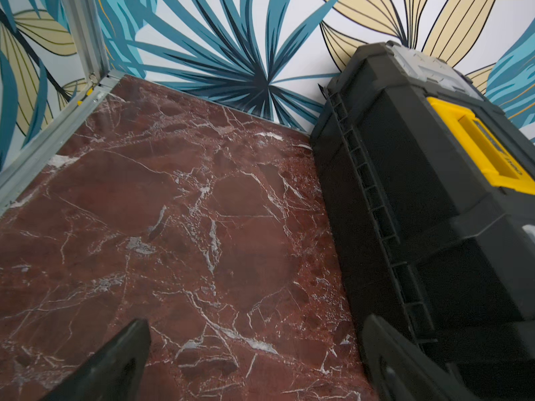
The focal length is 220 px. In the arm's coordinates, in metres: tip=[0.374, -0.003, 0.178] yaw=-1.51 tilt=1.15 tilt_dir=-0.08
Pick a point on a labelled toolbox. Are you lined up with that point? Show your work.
Labelled toolbox: at (451, 205)
Spot straight below the gripper: (204, 359)
Offset right in the image: about 0.163 m
Offset up in the image: about 0.089 m
Image right, in the arm's axes = (cos(yaw), sin(yaw)) = (cos(-1.51), sin(-1.51)) = (0.061, -0.998)
Image up, in the arm's axes = (-sin(yaw), cos(yaw)) = (0.998, 0.061)
Move = offset right * image right + offset up * image up = 0.163 * (0.061, -0.998) + 0.089 * (0.998, 0.061) = (0.099, -0.157) m
New position = tip + move = (0.374, -0.003) + (0.099, -0.157) = (0.473, -0.160) m
Distance to move = sqrt(0.099^2 + (-0.157)^2) = 0.186 m
Lined up (within 0.02 m)? 0.186 >= 0.02, so no
